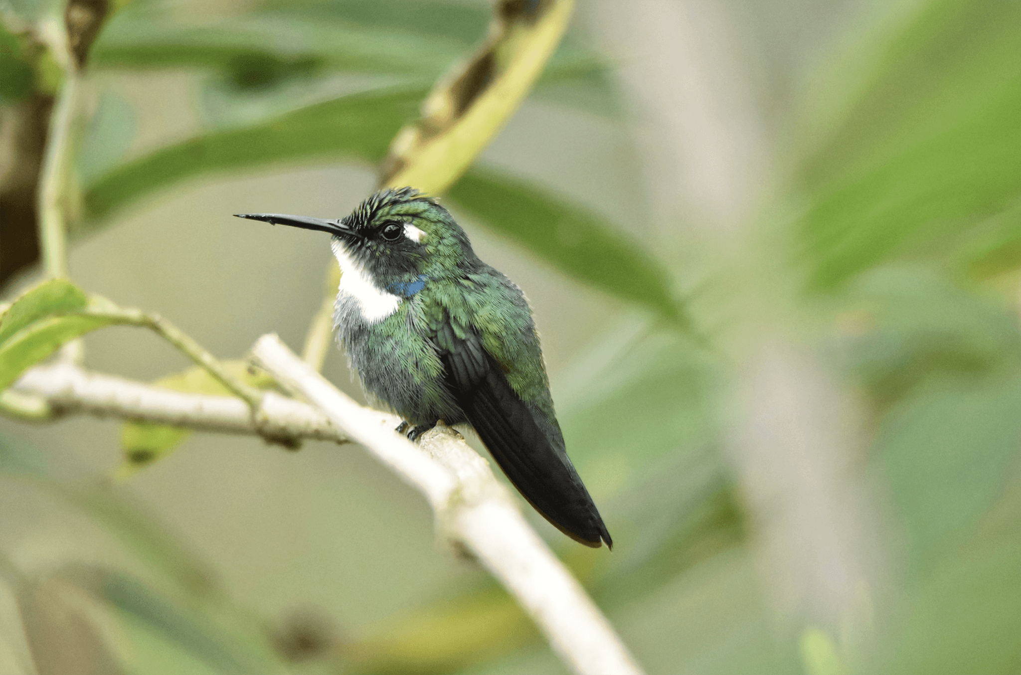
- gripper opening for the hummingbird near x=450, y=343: 3.2 cm
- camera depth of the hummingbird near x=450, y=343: 22.7 cm
